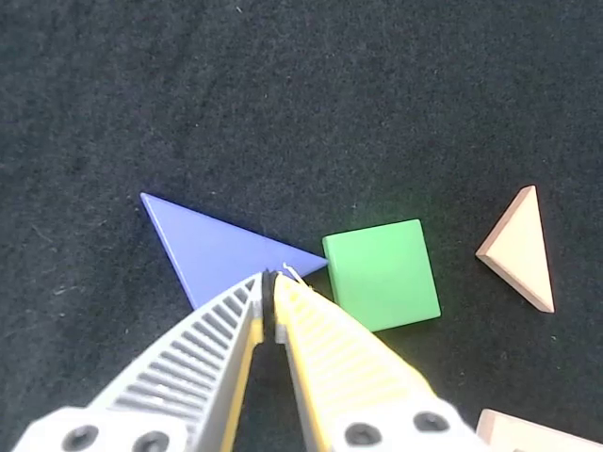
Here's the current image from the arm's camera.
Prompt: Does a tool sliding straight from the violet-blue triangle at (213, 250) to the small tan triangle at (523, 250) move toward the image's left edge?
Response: no

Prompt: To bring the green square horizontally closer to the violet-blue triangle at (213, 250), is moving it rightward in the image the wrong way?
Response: yes

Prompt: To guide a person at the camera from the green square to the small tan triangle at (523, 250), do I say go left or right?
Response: right

